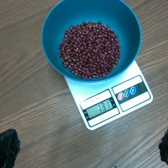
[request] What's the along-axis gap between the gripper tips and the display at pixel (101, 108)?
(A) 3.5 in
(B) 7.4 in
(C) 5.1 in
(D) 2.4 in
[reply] (B) 7.4 in
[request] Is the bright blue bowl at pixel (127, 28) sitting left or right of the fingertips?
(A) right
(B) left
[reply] (A) right
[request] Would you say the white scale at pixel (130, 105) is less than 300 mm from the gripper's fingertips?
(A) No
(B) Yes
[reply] (B) Yes
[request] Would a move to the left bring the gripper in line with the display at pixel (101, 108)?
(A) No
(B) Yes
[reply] (A) No
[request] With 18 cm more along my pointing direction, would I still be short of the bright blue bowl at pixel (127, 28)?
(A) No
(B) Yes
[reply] (B) Yes
